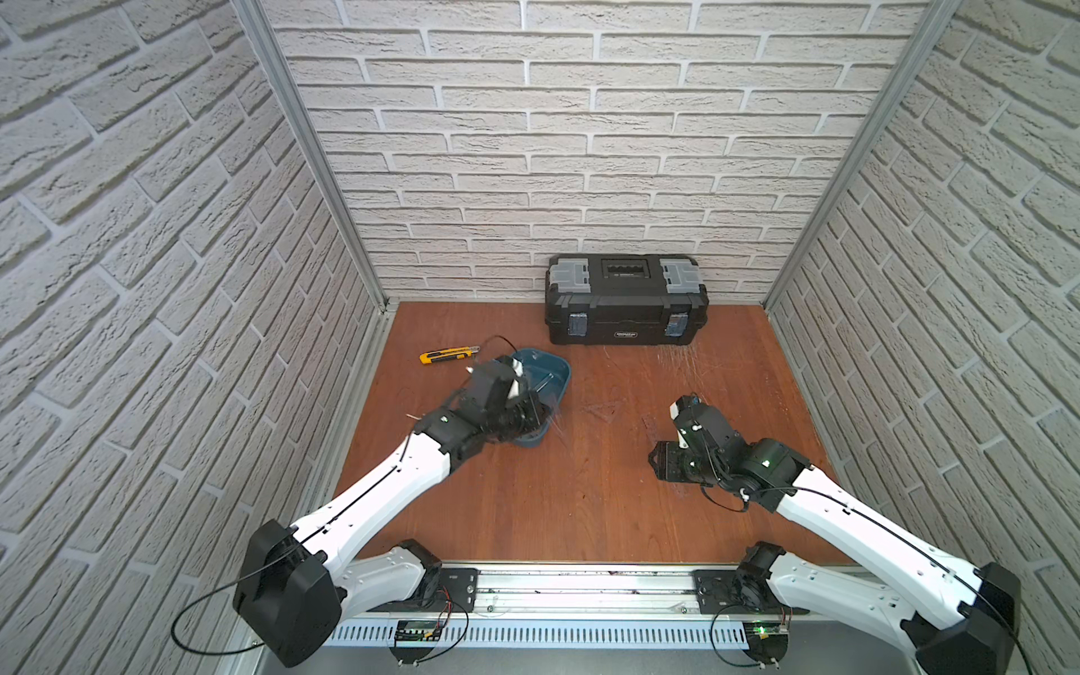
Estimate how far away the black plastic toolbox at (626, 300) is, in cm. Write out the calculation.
True span ≈ 24.9 cm
Edges: (626, 253), (626, 346)
Span in the image = 346 − 253 = 93 px
Focal length ≈ 410 px
Depth = focal length × true span ÷ span in the image = 410 × 24.9 ÷ 93 = 109.8 cm
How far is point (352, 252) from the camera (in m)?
1.090
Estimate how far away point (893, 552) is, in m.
0.442
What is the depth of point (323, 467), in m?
0.955
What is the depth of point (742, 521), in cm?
84.0
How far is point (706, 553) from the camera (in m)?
0.807
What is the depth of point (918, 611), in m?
0.439
